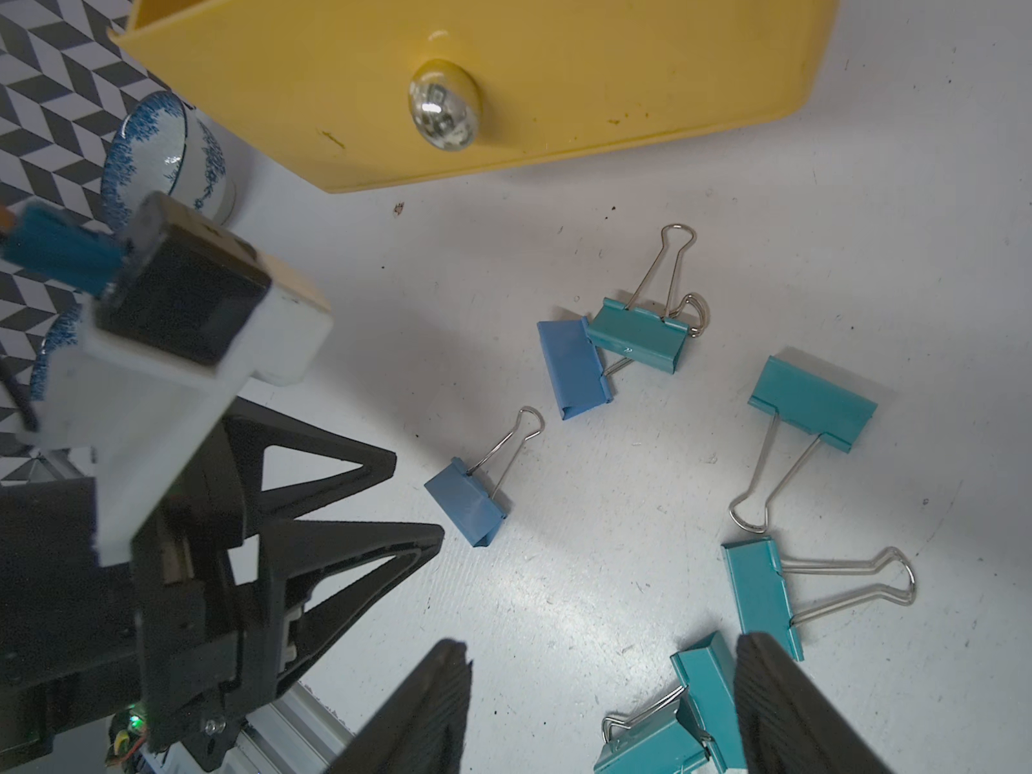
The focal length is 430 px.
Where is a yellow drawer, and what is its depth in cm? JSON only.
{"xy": [596, 75], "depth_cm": 12.6}
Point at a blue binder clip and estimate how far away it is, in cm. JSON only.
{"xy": [454, 487], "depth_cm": 25.9}
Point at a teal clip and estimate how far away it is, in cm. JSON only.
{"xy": [794, 395], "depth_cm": 20.5}
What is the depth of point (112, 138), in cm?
40.0
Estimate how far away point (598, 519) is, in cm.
23.7
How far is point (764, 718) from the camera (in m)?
0.07
